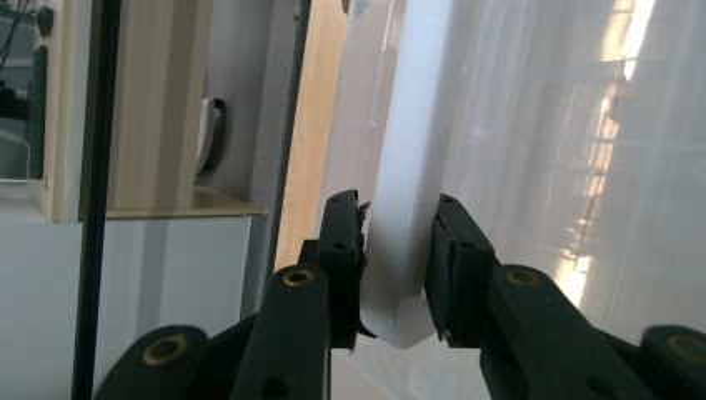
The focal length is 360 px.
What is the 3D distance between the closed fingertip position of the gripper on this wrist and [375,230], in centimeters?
1.2

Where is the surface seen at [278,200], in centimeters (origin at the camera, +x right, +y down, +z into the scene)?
(-31.3, 0.6, 151.7)

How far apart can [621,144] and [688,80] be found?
1.92 inches

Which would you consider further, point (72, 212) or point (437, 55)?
point (72, 212)

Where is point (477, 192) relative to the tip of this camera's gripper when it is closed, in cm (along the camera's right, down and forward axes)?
(9.9, -1.3, 20.5)

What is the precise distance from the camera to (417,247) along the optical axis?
0.311ft

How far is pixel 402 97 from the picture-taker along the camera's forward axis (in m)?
0.094

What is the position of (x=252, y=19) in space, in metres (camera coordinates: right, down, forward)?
(-0.467, -0.829, 1.655)

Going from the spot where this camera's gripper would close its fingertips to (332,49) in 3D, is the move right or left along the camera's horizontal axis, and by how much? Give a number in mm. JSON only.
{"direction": "left", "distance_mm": 36}

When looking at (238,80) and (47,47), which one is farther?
(238,80)

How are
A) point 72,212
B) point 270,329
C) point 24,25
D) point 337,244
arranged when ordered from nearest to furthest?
point 270,329 < point 337,244 < point 72,212 < point 24,25

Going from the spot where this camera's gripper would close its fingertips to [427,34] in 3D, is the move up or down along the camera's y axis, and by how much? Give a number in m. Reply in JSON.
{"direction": "up", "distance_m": 0.049}

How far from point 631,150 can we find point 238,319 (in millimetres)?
1613

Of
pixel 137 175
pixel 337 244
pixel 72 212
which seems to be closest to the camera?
pixel 337 244

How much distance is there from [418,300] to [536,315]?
0.134ft

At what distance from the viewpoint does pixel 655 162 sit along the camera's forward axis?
0.235 meters

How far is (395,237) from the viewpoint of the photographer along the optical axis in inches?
3.78

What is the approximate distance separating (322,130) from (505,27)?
23.7 cm

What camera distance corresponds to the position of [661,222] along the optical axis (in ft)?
0.762

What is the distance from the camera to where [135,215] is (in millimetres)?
1231

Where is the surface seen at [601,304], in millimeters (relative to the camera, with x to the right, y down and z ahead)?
(176, 74, 254)

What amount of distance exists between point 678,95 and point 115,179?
1.366 m

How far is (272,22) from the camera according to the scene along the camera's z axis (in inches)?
60.96

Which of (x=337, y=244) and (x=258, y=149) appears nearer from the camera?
(x=337, y=244)

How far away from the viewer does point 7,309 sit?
1.062 m

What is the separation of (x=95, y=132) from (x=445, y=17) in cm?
98.2

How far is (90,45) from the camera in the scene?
1040mm
